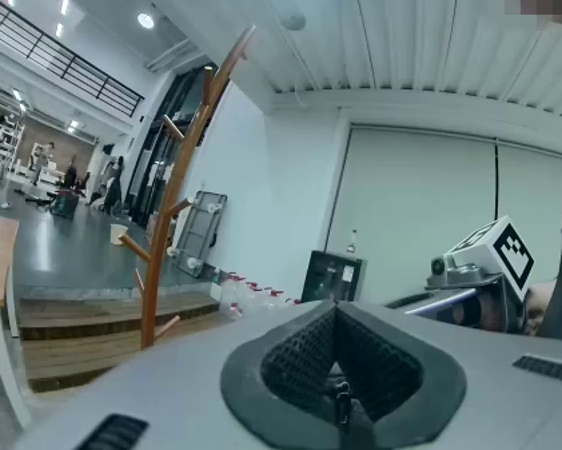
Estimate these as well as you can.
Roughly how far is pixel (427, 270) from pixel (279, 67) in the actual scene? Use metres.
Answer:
Straight line: 2.805 m.
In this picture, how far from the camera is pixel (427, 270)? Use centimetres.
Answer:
Approximately 163.3 cm.
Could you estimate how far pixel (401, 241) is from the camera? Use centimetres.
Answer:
181.0 cm, roughly.
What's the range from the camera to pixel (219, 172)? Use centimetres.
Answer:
289.2 cm from the camera.
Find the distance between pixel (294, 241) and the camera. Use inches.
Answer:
I'd estimate 87.9 in.
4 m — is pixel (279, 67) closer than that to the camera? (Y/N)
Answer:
Y
